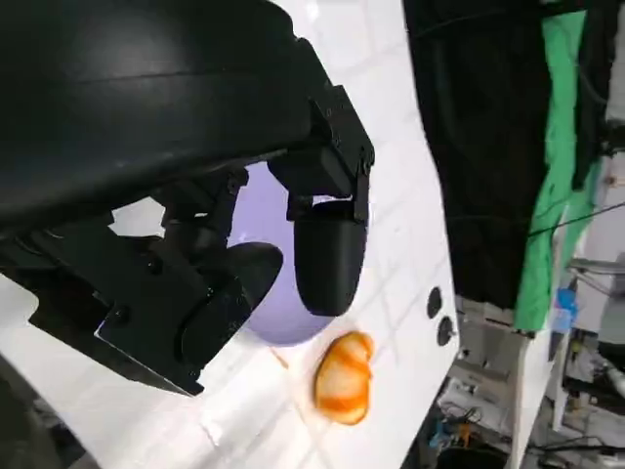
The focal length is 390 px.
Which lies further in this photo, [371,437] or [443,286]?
[443,286]

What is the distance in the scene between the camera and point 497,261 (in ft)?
3.010

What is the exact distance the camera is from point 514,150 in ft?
2.676

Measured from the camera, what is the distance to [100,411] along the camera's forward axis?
0.249 metres

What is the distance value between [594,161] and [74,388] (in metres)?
1.345

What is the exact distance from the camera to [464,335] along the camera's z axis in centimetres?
216.1

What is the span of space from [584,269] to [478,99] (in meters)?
0.805

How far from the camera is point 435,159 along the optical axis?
93.1 cm

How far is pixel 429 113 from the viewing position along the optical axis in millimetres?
908

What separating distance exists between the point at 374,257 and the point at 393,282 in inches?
2.55

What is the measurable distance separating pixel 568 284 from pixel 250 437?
135.1cm

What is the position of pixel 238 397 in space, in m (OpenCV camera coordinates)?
(-0.070, 0.143, 0.339)

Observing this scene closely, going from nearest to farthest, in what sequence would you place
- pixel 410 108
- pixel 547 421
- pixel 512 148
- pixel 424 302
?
1. pixel 410 108
2. pixel 424 302
3. pixel 512 148
4. pixel 547 421

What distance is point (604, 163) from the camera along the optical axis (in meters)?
1.373

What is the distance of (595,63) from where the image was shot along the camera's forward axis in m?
0.930

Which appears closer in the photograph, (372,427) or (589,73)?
(372,427)

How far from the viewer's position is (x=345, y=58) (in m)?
0.410

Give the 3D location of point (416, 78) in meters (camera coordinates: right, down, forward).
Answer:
(0.232, -0.371, 0.900)

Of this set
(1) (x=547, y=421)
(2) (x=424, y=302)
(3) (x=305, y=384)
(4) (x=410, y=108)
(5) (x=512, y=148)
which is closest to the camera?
(3) (x=305, y=384)

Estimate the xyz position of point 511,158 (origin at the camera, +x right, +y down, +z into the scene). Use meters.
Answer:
(0.417, -0.167, 0.824)

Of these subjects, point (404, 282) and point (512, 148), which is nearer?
point (404, 282)

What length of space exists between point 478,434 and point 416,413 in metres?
1.709

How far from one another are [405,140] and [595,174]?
3.413 feet
